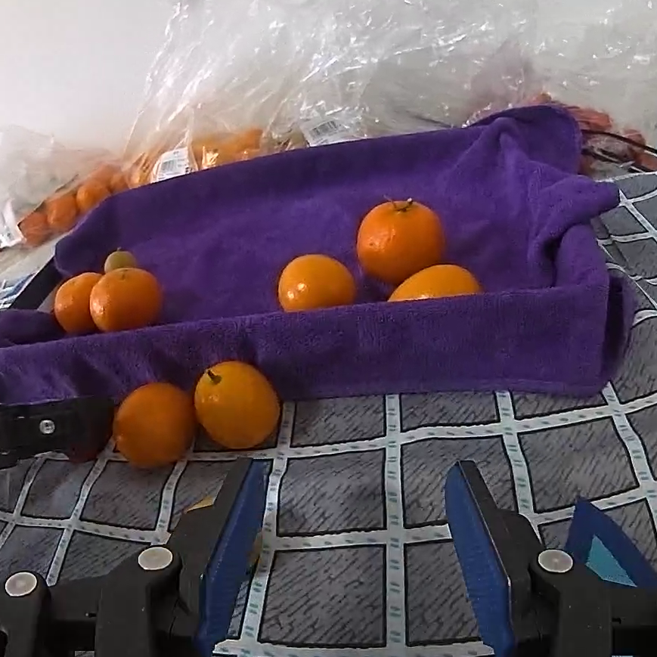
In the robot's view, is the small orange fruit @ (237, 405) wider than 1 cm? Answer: Yes
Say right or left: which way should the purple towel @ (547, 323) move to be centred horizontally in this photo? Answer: Left
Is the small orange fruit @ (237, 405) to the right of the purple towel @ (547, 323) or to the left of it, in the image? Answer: Left
